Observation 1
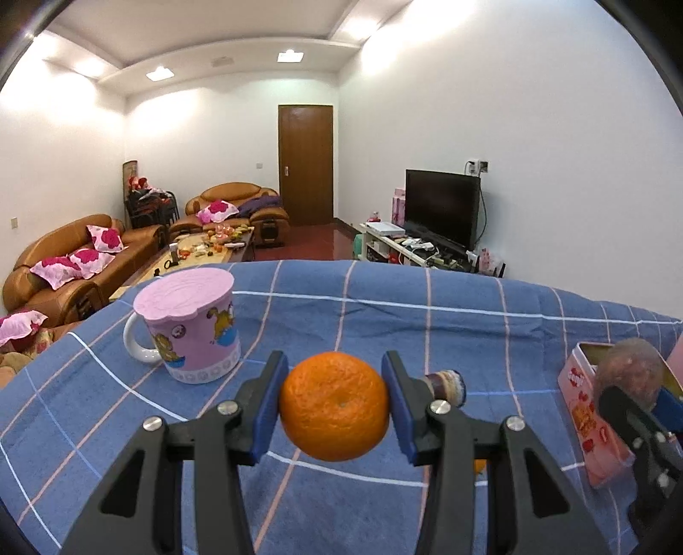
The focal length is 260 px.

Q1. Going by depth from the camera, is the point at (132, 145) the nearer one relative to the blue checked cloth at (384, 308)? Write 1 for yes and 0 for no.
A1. 0

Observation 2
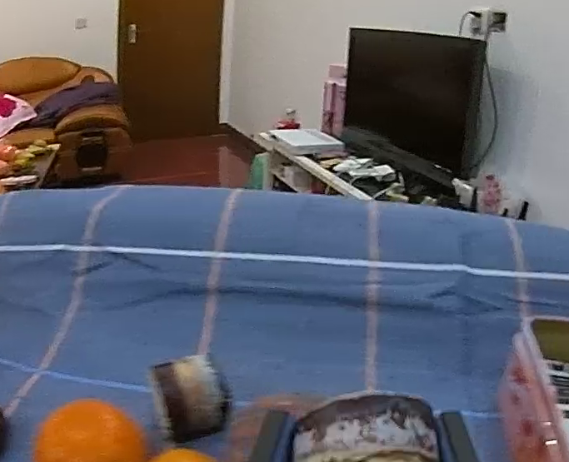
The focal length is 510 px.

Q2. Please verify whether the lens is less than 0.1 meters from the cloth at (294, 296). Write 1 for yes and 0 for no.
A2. 0

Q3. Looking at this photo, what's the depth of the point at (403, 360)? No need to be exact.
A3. 0.3 meters.

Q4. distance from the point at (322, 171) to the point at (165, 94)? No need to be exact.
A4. 2.8 meters.

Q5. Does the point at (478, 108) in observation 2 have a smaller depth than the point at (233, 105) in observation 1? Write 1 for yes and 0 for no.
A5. 1

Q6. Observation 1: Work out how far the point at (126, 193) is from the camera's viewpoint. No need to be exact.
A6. 2.9 meters.

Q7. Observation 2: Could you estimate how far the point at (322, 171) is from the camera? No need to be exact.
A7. 1.9 meters.

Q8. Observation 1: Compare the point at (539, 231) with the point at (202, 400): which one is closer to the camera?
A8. The point at (202, 400).

